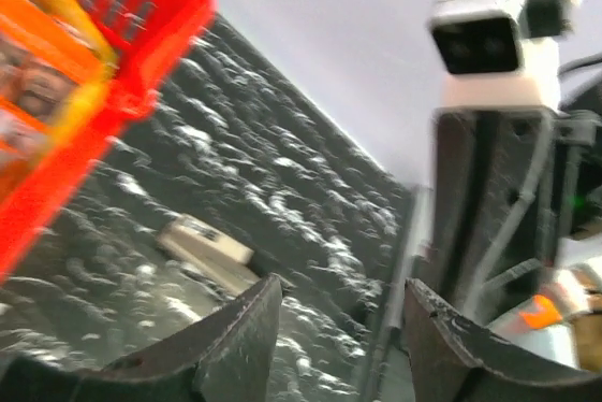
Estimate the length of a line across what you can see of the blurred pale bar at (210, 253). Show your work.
True size ~ 5.0 cm
Endpoints: (200, 270), (223, 233)
Apparent size = sqrt((223 - 200)**2 + (270 - 233)**2) = 44 px
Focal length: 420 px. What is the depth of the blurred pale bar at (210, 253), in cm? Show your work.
Depth = focal length * true size / apparent size = 420 * 5.0 / 44 = 47.7 cm
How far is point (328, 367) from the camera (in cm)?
52.7
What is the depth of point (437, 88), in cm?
75.6
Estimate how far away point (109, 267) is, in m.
0.404
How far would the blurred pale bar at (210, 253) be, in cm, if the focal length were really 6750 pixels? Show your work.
Depth = focal length * true size / apparent size = 6750 * 5.0 / 44 = 767.0 cm
